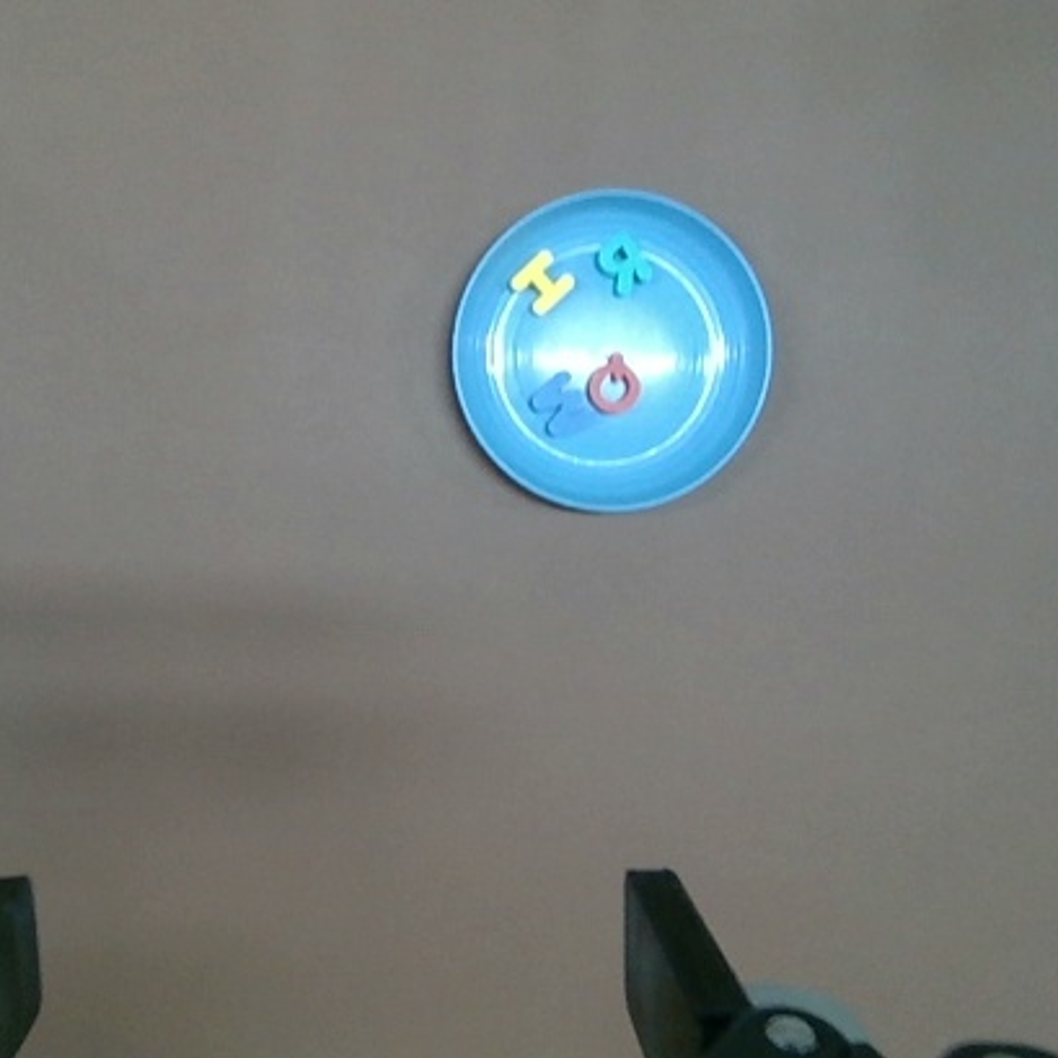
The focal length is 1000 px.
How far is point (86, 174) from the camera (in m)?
0.64
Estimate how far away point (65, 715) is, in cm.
66.2
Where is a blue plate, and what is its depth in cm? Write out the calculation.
Location: (614, 334)
Opposite edges: (611, 190), (611, 510)
Size in pixels = 510 - 190 = 320 px
Actual size ≈ 19.7 cm
Distance = focal length · actual size / size in pixels = 1000 · 19.7 / 320 = 61.6 cm
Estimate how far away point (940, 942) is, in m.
0.66
